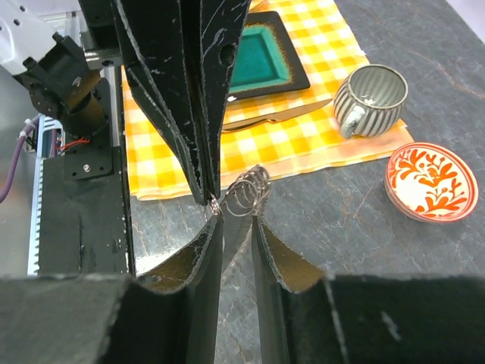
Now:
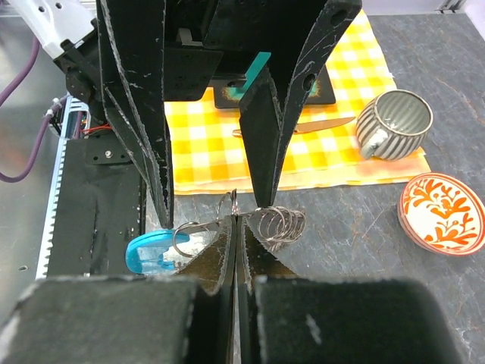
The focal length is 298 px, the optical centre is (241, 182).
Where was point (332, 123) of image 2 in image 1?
[309, 107]
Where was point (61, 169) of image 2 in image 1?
[40, 189]
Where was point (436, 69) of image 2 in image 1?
[408, 41]
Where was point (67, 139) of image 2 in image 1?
[43, 159]
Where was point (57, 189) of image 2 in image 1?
[39, 210]
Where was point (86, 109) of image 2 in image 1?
[60, 126]
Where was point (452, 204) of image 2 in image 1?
[439, 171]
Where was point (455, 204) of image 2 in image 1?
[441, 171]
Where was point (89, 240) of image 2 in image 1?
[77, 256]
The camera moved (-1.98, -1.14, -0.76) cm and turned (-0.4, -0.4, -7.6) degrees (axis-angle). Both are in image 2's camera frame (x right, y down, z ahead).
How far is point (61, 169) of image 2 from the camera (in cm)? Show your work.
Match in image 1: (40, 189)
Lens distortion: small
Without the rotation = (40, 189) rotated by (0.4, 0.4, 7.6) degrees = (44, 161)
Disparity in x = 44 − 61 = -17 px
Pixels from centre = 44 − 241 = -197 px
Depth = (focal length × move right − pixels from centre × move ahead) / disparity = (298 × (-1.98) − (-197) × (-0.76)) / (-17) = (-590.04 − 149.72) / (-17) = -739.76 / (-17) = 43.5 cm
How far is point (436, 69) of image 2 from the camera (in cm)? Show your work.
Match in image 1: (408, 41)
Lens distortion: small
Without the rotation = (408, 41) rotated by (0.4, 0.4, 7.6) degrees = (429, 62)
Disparity in x = 429 − 436 = -7 px, too small to triangulate
Depth by eye ≈ 58.4 cm
